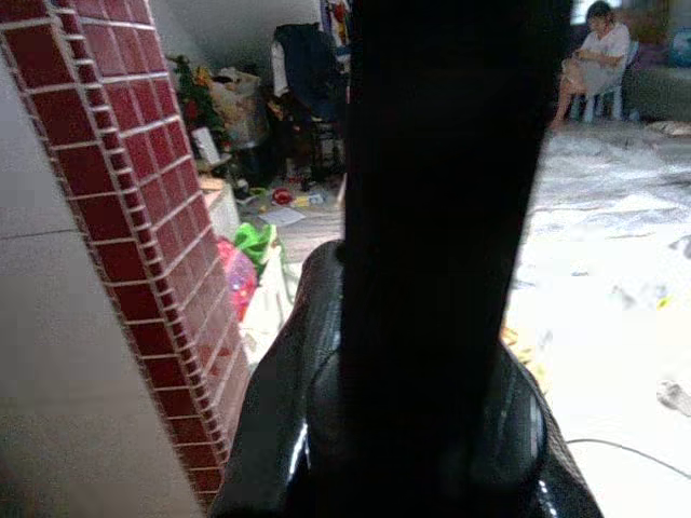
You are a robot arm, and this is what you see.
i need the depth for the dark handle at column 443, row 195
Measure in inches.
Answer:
2.2 inches.
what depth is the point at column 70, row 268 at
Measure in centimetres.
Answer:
48.0 centimetres.
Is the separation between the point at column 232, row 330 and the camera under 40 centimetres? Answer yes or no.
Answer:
No.
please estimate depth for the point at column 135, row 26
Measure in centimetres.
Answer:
47.0 centimetres.
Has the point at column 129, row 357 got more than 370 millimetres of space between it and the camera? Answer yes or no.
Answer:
Yes.
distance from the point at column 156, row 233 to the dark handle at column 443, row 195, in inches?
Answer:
18.8 inches.
